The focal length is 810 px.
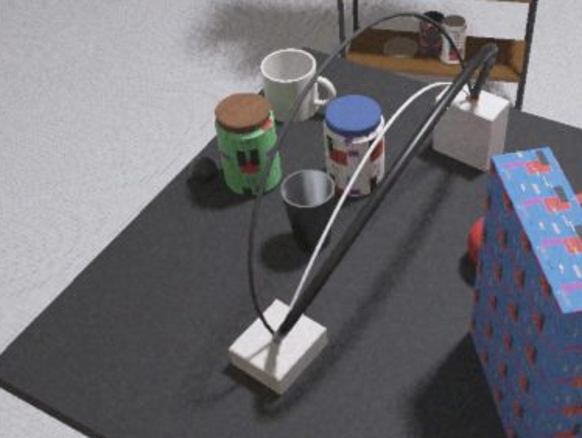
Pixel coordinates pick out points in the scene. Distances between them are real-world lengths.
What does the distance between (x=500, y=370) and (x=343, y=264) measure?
11.24 inches

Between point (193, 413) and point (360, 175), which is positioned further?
point (360, 175)

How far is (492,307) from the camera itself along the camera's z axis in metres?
0.87

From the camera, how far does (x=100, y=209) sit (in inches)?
96.42

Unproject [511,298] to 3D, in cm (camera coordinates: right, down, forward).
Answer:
(21.8, 7.9, 79.3)

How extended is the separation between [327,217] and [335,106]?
16.3 centimetres

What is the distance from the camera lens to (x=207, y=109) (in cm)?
273.6

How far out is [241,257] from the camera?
1114 mm

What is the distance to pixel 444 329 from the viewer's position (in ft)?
3.28

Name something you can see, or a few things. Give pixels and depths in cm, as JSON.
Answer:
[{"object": "jar", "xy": [246, 142], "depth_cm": 111.6}, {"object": "cup", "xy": [308, 217], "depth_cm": 104.7}, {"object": "box", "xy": [543, 309], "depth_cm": 69.8}]

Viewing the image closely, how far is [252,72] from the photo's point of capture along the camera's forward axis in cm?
286.1

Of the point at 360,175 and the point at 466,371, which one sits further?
the point at 360,175

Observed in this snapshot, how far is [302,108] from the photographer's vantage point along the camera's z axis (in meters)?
1.29

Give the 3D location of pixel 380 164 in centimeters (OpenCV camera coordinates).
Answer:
(12.7, -7.7, 115.0)

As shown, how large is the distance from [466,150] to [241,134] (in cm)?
33.2

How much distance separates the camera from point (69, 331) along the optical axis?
1.05 metres

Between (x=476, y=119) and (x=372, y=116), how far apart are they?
6.05 inches
